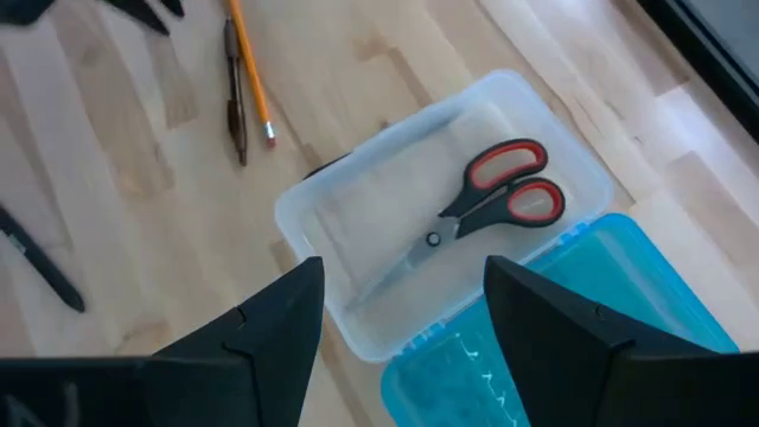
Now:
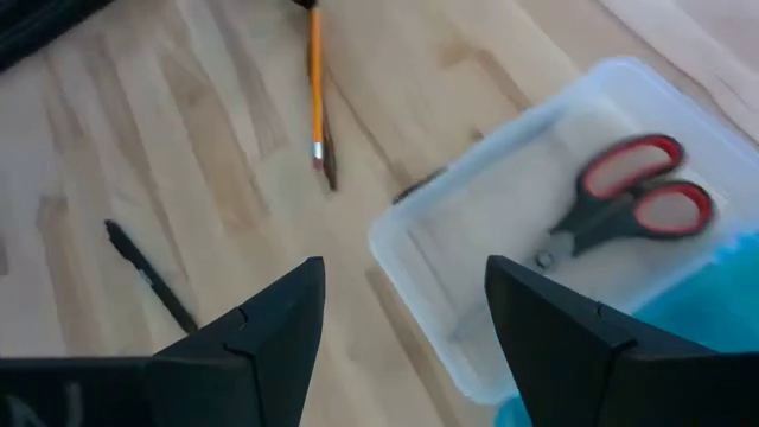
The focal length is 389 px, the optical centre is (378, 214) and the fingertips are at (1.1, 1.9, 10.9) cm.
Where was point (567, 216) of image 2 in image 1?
[453, 203]
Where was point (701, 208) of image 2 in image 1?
[556, 202]
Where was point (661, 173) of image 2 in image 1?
[530, 172]
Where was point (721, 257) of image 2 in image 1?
[565, 241]
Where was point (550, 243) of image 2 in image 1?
[439, 225]
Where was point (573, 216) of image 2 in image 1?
[458, 203]
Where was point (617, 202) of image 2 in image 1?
[495, 193]
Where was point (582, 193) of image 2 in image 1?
[468, 184]
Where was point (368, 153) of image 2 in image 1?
[281, 132]
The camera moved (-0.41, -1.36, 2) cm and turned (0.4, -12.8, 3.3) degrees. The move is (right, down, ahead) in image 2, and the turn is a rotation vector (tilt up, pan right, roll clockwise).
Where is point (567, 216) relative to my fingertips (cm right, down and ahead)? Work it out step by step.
Same point in image 1: (453, 203)
Lens distortion: small
Without the rotation = (453, 203) rotated by (-0.4, 12.8, -3.3) degrees = (548, 198)
Shift in x = 548 - 567 = -19 px
Pixels from centre = 548 - 378 = 170 px
Depth = (focal length * move right - pixels from centre * move ahead) / shift = (389 * (-0.41) - 170 * 2) / (-19) = (-159.49 - 340) / (-19) = -499.49 / (-19) = 26.3 cm
Right of the camera = (x - centre x) * depth / focal length = (567 - 378) * 26.3 / 389 = 12.8 cm
Down from the camera = (y - centre y) * depth / focal length = (216 - 214) * 26.3 / 389 = 0.1 cm
From the fingertips = (right, down, depth) - fingertips = (12.8, 0.1, 26.3) - (1.1, 1.9, 10.9) = (11.7, -1.8, 15.4) cm
Would the fingertips close on that exact spot? no
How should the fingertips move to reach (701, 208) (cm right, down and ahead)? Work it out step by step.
Same point in image 1: (556, 202)
Lens distortion: small, but there's too little parallax to triangulate reliably
Depth ≈ 24.0 cm
Right of the camera ≈ 20.3 cm
Down from the camera ≈ -0.4 cm
From the fingertips = (right, down, depth) - fingertips = (20.3, -0.4, 24.0) - (1.1, 1.9, 10.9) = (19.2, -2.3, 13.1) cm
Would the fingertips close on that exact spot? no
